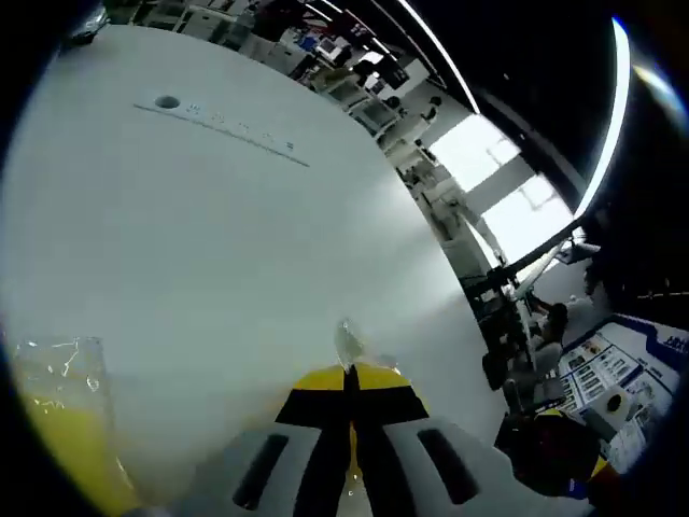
Query: Which one is closer to the lens, pixel column 350, row 270 or pixel column 393, row 147, in this image?
Result: That's pixel column 350, row 270.
Query: Can you tell how far pixel column 194, row 363 is from the camera?
Result: I'd estimate 0.104m.
Query: Report the depth value at pixel column 421, row 326.
Result: Estimated at 0.306m.
Query: Find out if pixel column 278, row 144 is farther than 0.73m from the camera
Result: No
Query: how far is it pixel column 393, row 147 to pixel column 350, row 270
Result: Just about 3.419m.
Query: Where along the depth axis is pixel column 224, row 372, counting from the camera?
Result: 0.116m.
Query: What's the distance from my viewpoint to pixel column 528, row 211?
Result: Around 3.427m.
